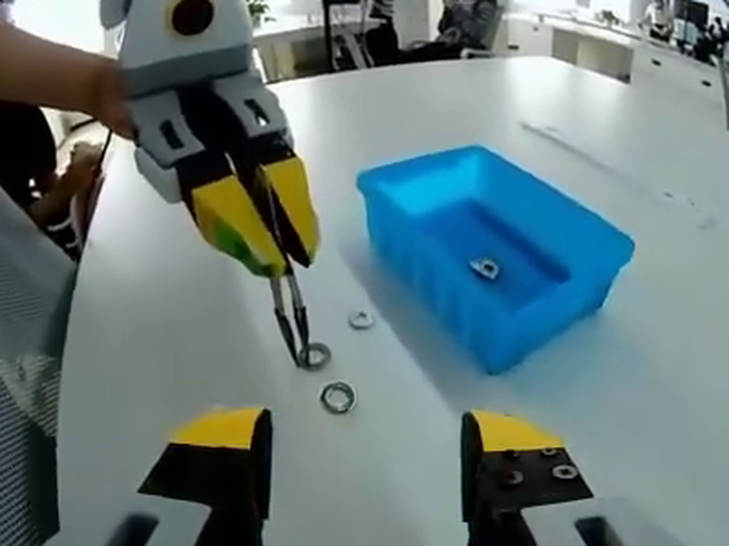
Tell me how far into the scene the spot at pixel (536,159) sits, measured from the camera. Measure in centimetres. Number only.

40.3

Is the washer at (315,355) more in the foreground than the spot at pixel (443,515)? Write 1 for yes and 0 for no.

0

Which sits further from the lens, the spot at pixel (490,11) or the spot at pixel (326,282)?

spot at pixel (490,11)

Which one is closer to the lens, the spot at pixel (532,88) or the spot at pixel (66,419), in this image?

spot at pixel (66,419)

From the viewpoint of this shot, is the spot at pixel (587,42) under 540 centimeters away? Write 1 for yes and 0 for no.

1

